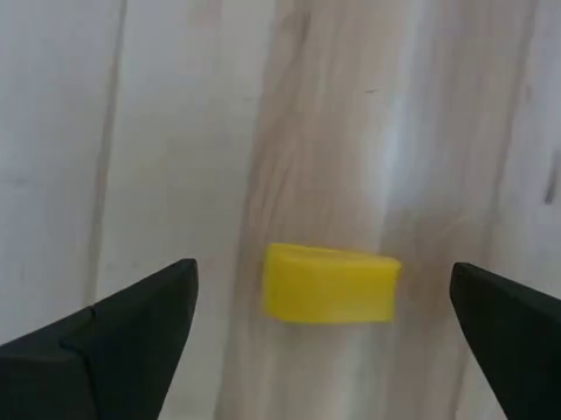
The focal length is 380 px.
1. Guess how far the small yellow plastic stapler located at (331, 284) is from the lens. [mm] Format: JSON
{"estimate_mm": 102}
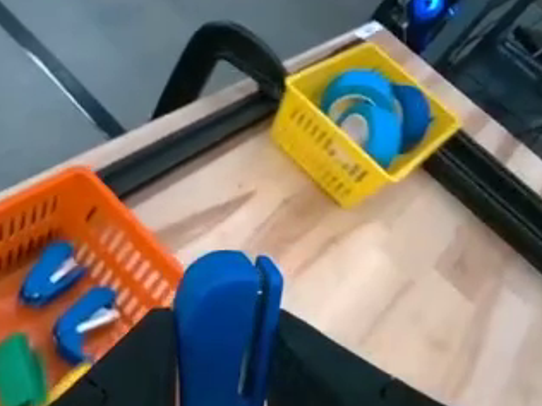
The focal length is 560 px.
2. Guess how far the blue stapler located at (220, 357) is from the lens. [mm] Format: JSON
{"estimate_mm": 97}
